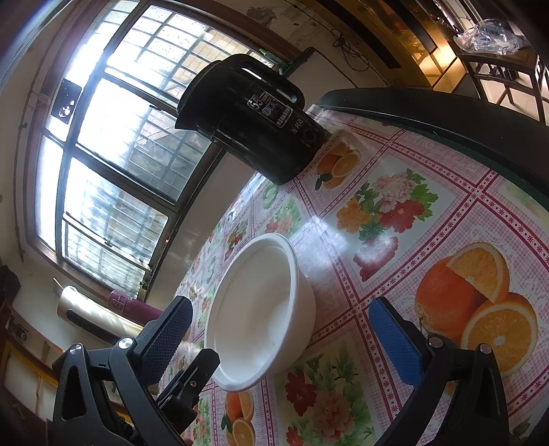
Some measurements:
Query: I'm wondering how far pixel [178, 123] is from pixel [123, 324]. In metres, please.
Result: Around 2.042 metres.
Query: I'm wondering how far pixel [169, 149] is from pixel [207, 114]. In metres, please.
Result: Around 1.230 metres.
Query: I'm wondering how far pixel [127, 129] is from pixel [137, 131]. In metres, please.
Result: Around 0.091 metres.
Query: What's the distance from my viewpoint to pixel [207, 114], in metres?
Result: 0.283 metres from the camera.
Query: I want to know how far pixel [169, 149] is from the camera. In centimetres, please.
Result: Looks like 124.1 centimetres.
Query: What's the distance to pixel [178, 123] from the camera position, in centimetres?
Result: About 28.9 centimetres.
